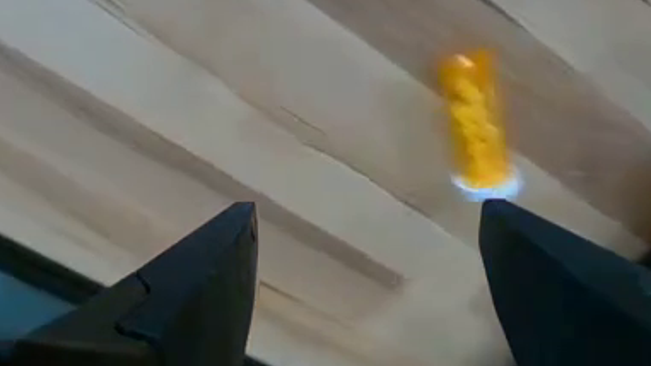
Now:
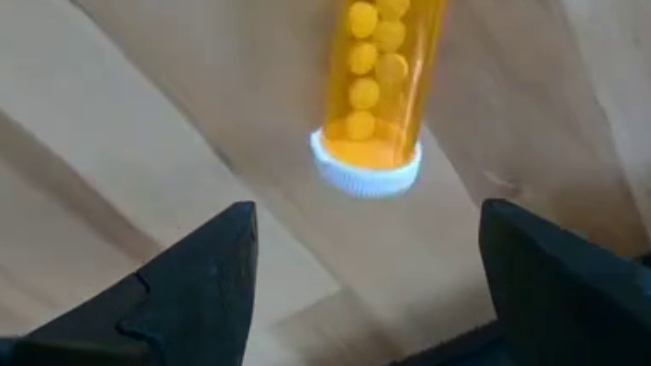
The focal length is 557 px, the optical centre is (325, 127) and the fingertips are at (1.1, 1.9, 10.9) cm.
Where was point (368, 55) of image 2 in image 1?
[475, 130]
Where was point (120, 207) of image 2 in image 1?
[360, 249]
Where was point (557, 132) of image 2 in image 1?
[608, 135]
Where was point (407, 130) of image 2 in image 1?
[504, 161]
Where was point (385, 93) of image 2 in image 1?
[490, 146]
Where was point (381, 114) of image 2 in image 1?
[492, 157]
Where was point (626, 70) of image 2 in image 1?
[632, 87]
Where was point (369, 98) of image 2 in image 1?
[483, 150]
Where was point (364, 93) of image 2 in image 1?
[479, 149]
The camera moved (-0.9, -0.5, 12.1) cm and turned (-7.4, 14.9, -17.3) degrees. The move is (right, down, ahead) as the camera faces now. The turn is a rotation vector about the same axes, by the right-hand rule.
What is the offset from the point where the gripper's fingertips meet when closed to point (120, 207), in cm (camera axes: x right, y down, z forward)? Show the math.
Match in image 1: (360, 249)
Lens distortion: small
Corrected for the turn = (360, 249) rotated by (7.4, -14.9, 17.3) degrees = (189, 161)
Parallax in x = 189 − 120 = 69 px
Pixels from centre = 189 − 325 = -136 px
Depth = (focal length × move right − pixels from centre × move ahead) / parallax = (557 × (-0.9) − (-136) × 12.1) / 69 = (-501.3 − (-1645.6)) / 69 = 1144.3 / 69 = 16.6 cm
Right of the camera = (x − centre x) × depth / focal length = (120 − 325) × 16.6 / 557 = -6.1 cm
Down from the camera = (y − centre y) × depth / focal length = (207 − 127) × 16.6 / 557 = 2.4 cm
From the fingertips = (right, down, depth) − fingertips = (-6.1, 2.4, 16.6) − (1.1, 1.9, 10.9) = (-7.2, 0.5, 5.7) cm
Between the fingers? no
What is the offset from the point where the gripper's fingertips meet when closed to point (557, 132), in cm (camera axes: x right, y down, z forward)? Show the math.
Match in image 1: (608, 135)
Lens distortion: small
Corrected for the turn = (608, 135) rotated by (7.4, -14.9, 17.3) degrees = (442, 122)
Parallax in x = 442 − 557 = -115 px
Pixels from centre = 442 − 325 = 117 px
Depth = (focal length × move right − pixels from centre × move ahead) / parallax = (557 × (-0.9) − 117 × 12.1) / (-115) = (-501.3 − 1415.7) / (-115) = -1917 / (-115) = 16.7 cm
Right of the camera = (x − centre x) × depth / focal length = (557 − 325) × 16.7 / 557 = 7.0 cm
Down from the camera = (y − centre y) × depth / focal length = (132 − 127) × 16.7 / 557 = 0.1 cm
From the fingertips = (right, down, depth) − fingertips = (7.0, 0.1, 16.7) − (1.1, 1.9, 10.9) = (5.9, -1.8, 5.8) cm
Between the fingers? no
